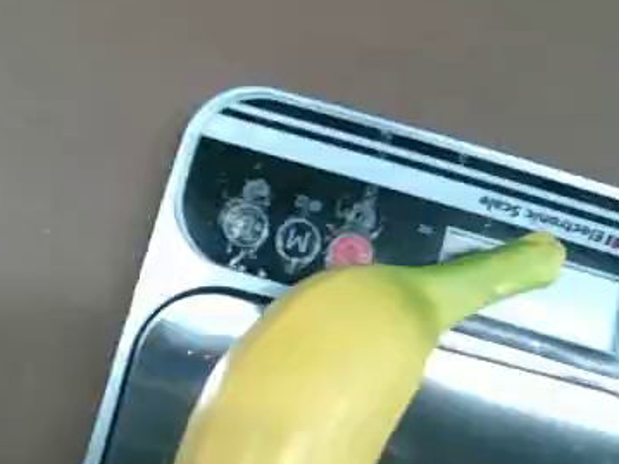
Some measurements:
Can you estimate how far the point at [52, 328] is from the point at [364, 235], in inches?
Close to 3.7 in.
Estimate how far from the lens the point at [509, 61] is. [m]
The depth is 0.222 m.
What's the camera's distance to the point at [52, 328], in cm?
Its depth is about 19.1 cm.
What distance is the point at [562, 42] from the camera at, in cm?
About 22.4 cm.
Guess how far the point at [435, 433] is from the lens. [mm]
171 mm, roughly.
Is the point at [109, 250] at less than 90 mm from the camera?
No.
